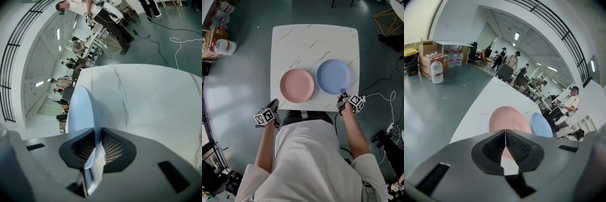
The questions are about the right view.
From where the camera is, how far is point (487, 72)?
2.941 m

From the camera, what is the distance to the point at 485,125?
0.799 ft

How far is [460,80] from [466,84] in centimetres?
21.9

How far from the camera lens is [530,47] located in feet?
10.945

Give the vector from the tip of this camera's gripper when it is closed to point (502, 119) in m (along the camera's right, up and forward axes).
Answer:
(-0.022, -0.040, 0.181)

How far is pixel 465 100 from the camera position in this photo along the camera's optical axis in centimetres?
109.2

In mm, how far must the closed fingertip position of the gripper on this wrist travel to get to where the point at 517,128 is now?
234

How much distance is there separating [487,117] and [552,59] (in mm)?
4207

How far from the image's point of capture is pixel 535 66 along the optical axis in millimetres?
4983

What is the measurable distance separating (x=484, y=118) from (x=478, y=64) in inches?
151.23

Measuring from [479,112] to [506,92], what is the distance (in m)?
0.320

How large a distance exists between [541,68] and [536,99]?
166.67 inches

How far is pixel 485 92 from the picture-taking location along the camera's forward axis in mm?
385

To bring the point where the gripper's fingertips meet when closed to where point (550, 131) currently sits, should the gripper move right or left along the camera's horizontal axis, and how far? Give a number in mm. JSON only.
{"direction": "right", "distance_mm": 373}

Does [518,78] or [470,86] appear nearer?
[470,86]

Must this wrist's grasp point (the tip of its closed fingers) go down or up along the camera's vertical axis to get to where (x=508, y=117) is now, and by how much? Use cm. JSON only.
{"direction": "down", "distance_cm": 4.0}

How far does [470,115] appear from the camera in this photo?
0.232 metres

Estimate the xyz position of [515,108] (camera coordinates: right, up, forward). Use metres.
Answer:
(0.083, -0.059, 0.450)

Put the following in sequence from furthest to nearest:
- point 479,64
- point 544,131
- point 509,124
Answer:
1. point 479,64
2. point 544,131
3. point 509,124

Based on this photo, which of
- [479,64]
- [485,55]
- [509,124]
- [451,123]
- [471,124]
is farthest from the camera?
[485,55]

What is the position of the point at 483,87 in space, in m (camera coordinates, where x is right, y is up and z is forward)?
(-0.637, 0.412, 1.718)

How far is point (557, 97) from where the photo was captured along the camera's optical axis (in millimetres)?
2644

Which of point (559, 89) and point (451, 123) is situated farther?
point (559, 89)

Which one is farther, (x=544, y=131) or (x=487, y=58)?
(x=487, y=58)

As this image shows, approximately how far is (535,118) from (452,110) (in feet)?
3.958

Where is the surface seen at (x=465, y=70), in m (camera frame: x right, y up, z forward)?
(-1.388, 1.070, 1.747)

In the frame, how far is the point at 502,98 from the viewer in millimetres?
434
